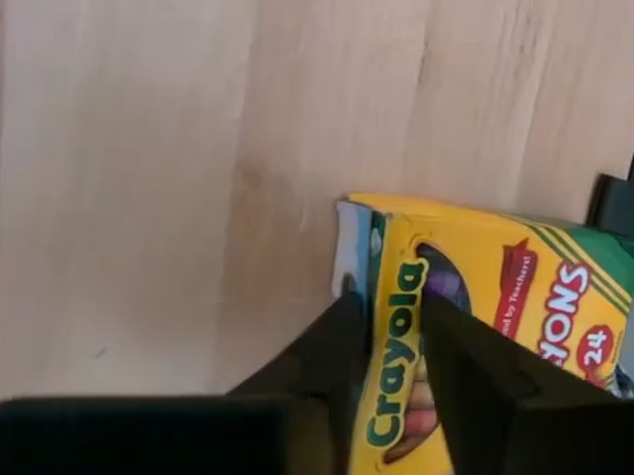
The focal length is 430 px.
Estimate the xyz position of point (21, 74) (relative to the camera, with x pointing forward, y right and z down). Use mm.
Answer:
(85, -56, -31)

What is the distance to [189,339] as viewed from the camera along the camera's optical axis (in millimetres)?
107

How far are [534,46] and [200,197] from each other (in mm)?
103

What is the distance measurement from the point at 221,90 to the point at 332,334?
0.192 feet

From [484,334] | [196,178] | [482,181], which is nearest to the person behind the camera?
[484,334]

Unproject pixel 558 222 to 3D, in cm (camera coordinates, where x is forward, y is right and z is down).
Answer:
(11.9, 7.1, -0.4)

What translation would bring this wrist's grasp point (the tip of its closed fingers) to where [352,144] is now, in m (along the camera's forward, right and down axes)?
(0.001, -0.010, -0.044)

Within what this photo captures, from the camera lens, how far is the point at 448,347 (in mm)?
80

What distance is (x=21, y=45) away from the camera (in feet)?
0.277

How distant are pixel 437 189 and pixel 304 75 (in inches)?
1.89

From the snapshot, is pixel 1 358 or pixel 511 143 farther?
pixel 511 143

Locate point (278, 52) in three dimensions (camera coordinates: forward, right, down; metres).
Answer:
(0.098, -0.009, -0.042)

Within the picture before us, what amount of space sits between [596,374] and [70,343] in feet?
0.456

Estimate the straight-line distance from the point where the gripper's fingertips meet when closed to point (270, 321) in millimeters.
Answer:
32

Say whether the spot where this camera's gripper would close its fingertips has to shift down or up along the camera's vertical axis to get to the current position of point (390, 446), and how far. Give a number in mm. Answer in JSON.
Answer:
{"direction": "down", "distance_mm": 29}

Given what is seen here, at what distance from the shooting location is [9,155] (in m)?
0.088

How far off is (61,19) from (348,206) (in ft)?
0.224

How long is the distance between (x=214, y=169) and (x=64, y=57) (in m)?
0.035

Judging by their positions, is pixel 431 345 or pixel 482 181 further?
pixel 482 181

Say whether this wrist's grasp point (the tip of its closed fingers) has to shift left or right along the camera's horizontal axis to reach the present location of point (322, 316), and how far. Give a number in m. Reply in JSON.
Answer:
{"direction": "left", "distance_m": 0.018}

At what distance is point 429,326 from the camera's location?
0.090 meters

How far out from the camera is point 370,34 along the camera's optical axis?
0.104 metres

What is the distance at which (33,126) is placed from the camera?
0.288ft

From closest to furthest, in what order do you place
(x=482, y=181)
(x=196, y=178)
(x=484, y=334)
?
(x=484, y=334), (x=196, y=178), (x=482, y=181)

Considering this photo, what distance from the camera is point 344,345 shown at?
0.076 metres

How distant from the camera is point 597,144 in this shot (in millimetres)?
135
